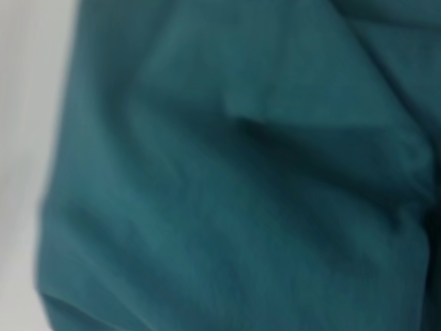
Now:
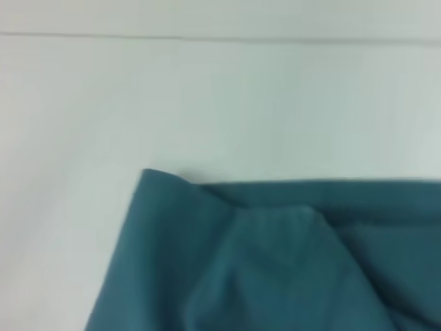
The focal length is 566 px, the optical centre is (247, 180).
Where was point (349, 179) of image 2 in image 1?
out of view
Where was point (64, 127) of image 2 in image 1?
out of view
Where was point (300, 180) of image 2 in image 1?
out of view
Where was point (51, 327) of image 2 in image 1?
[48, 152]
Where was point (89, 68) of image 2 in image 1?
out of view
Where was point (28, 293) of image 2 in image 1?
[21, 126]
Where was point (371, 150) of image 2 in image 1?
out of view
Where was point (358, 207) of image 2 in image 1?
out of view
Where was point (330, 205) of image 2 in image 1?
out of view
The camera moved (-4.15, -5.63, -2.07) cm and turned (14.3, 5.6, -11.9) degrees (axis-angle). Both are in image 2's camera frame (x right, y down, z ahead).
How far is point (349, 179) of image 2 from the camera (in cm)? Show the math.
Match in image 1: out of view, so can't triangulate
Depth ≈ 34.1 cm
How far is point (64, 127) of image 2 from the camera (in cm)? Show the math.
Match in image 1: out of view, so can't triangulate
Depth ≈ 47.5 cm
